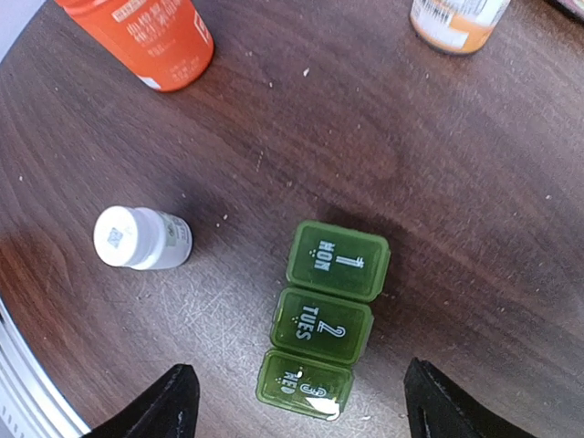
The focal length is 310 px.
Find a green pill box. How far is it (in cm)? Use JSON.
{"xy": [335, 260], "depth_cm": 12.7}
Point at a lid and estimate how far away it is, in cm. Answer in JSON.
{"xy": [120, 230], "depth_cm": 11.3}
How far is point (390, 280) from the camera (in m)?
0.147
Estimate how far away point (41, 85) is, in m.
0.200
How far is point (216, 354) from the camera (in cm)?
15.3
